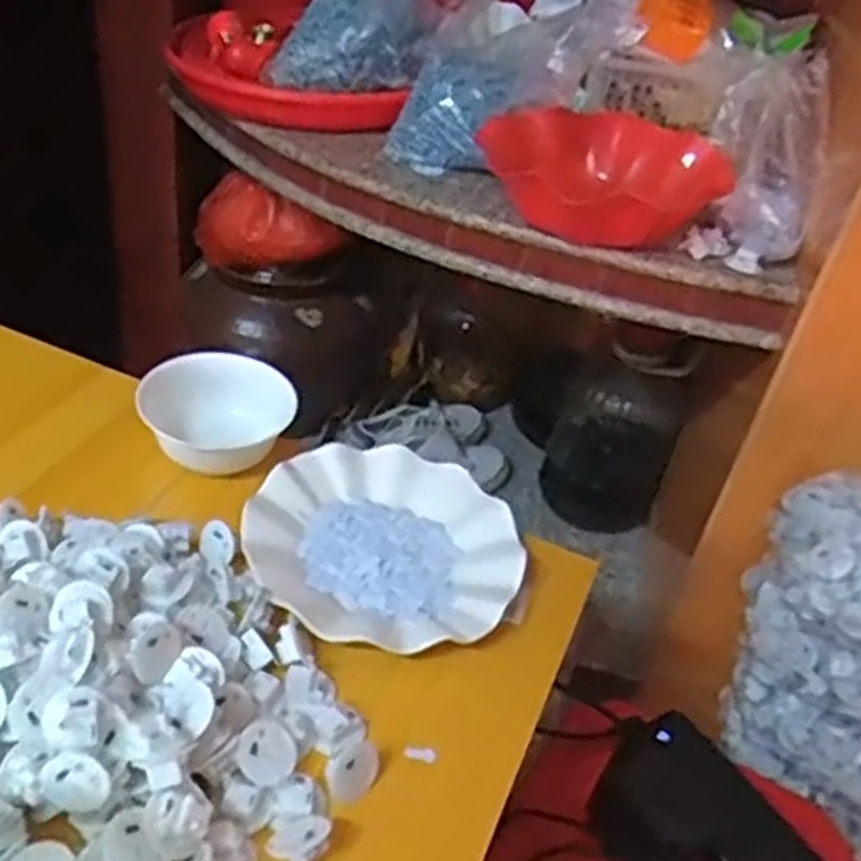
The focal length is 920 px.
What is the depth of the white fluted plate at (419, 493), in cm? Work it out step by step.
Edge pixels: (241, 548), (526, 550)
Physical span ≈ 19.4 cm
Span in pixels = sqrt((526 - 241)^2 + (550 - 548)^2) = 285 px
Distance = focal length * physical span / span in pixels = 920 * 19.4 / 285 = 62.6 cm
